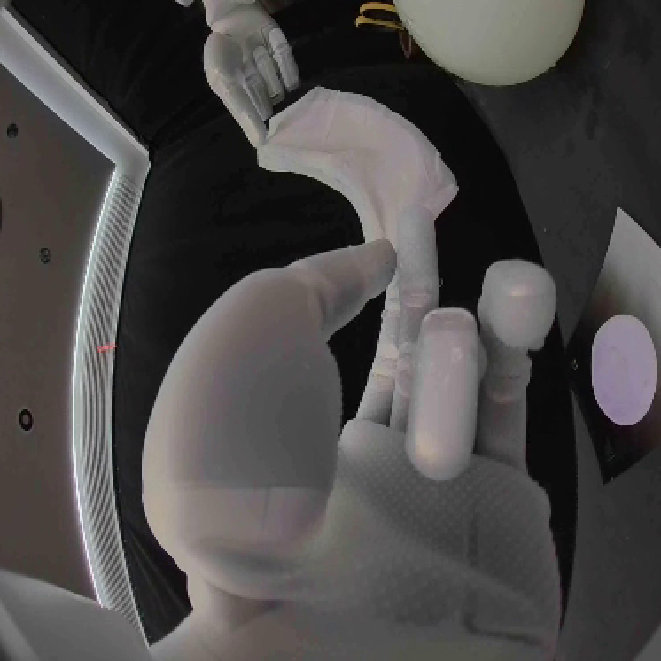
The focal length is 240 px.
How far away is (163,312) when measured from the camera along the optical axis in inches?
34.06

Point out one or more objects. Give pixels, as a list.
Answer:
- mask (365,178)

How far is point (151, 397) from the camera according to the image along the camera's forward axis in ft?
2.802

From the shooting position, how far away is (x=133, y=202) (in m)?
1.037

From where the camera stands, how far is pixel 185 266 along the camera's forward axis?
0.844 meters

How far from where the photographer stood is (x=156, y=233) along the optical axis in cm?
94.3

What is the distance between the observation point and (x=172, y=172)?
96.4cm

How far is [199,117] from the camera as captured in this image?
0.951 meters

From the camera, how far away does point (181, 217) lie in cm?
88.8
